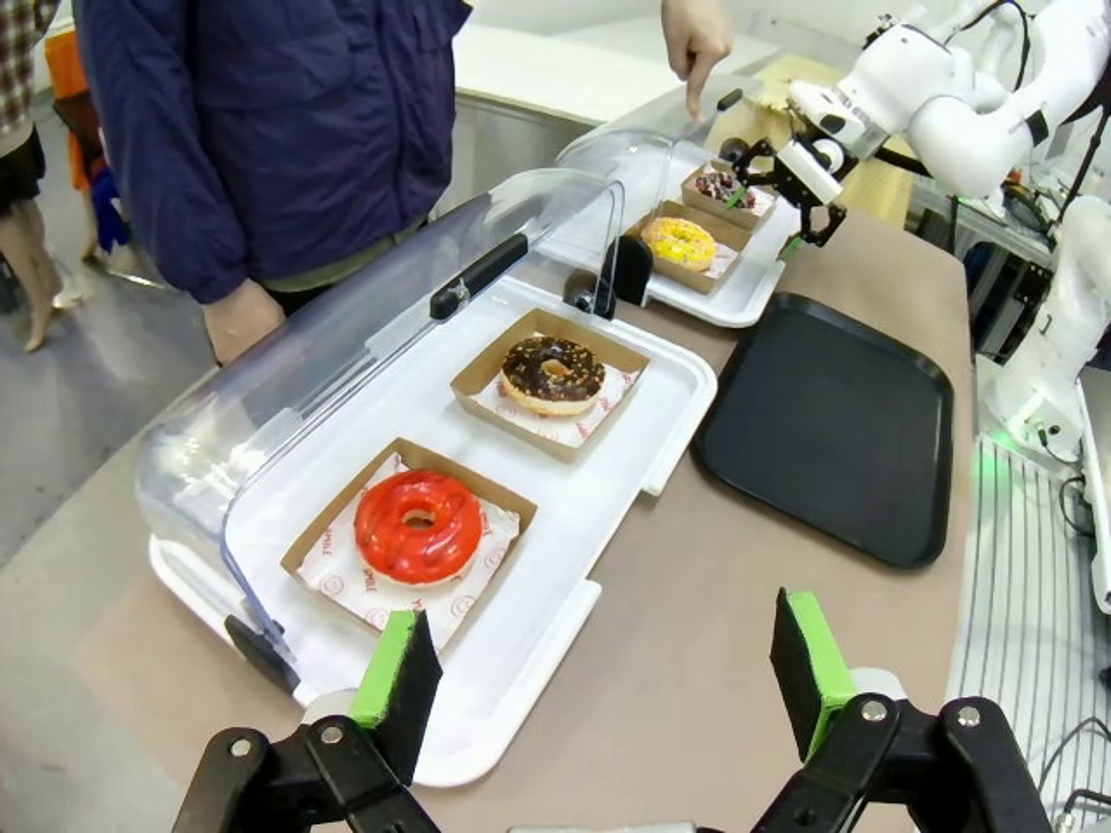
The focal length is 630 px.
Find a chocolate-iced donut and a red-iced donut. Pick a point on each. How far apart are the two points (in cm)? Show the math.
Chocolate-iced donut: pixel (549, 373), depth ≈ 55.9 cm
Red-iced donut: pixel (419, 521), depth ≈ 44.3 cm
Offset across the image ≈ 14.8 cm
Depth offset = 55.9 - 44.3 = 11.6 cm
Distance = sqrt(offset across the image^2 + depth offset^2) = sqrt(14.8^2 + 11.6^2) = 18.8 cm
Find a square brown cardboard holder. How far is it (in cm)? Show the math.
Pixel: (473, 380)
Opposite edges: (486, 348), (619, 416)
Size in pixels = sqrt((619 - 486)^2 + (416 - 348)^2) = 149 px
Actual size ≈ 13.8 cm
Depth = focal length * actual size / size in pixels = 630 * 13.8 / 149 = 58.3 cm
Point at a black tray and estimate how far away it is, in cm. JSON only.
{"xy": [827, 426], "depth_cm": 60.0}
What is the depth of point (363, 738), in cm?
9.1
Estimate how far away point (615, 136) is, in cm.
88.7
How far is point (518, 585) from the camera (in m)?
0.442
